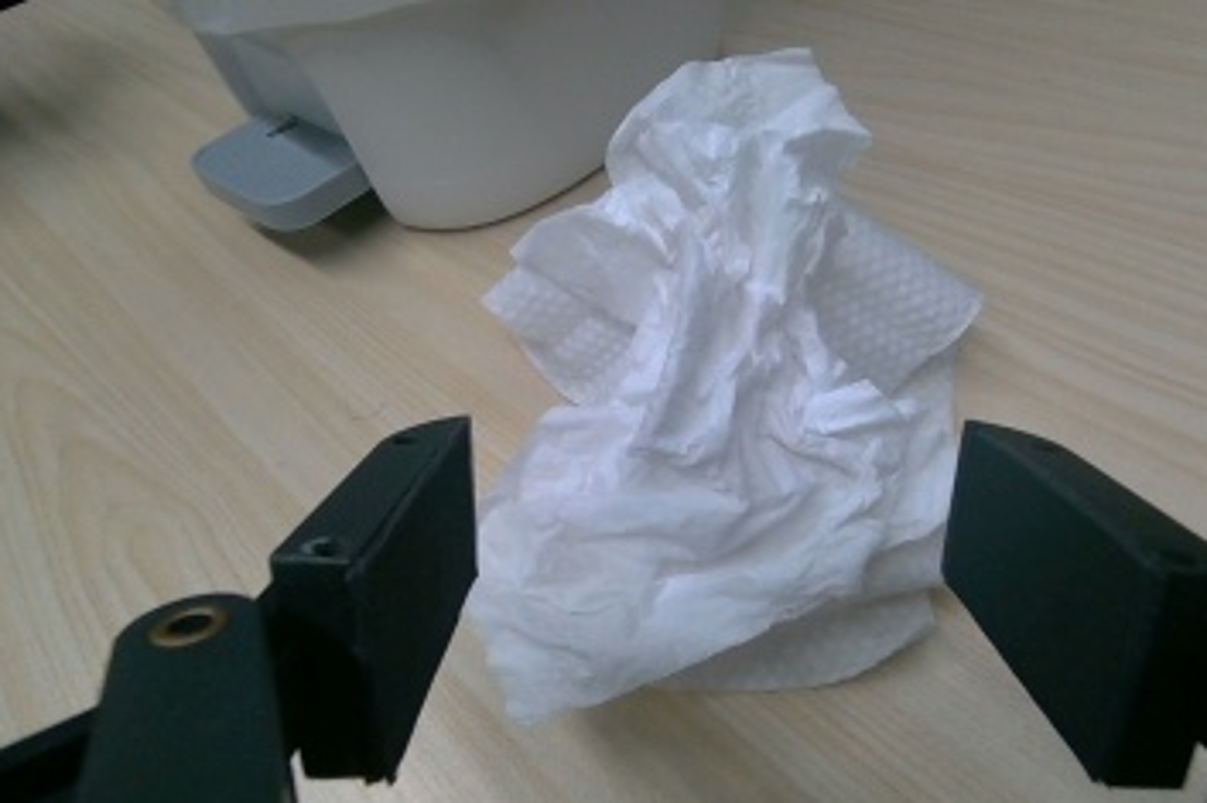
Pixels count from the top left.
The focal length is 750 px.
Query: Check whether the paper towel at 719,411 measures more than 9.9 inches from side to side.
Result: no
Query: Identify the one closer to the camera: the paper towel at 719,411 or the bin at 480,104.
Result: paper towel
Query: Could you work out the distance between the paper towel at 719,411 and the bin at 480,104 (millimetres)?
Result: 139
